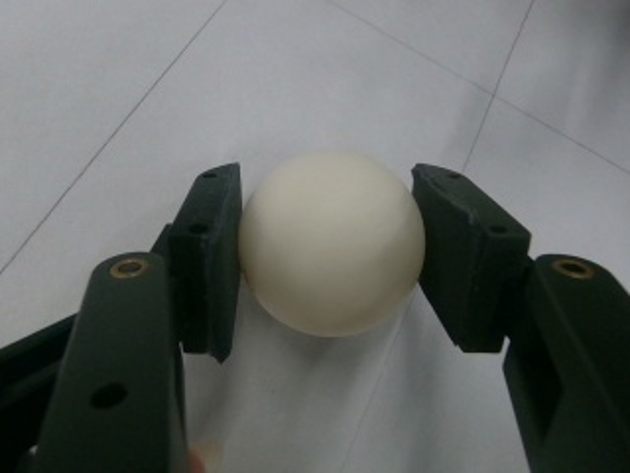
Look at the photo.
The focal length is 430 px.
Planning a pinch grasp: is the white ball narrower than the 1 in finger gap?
no
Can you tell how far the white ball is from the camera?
It's roughly 3 in from the lens.
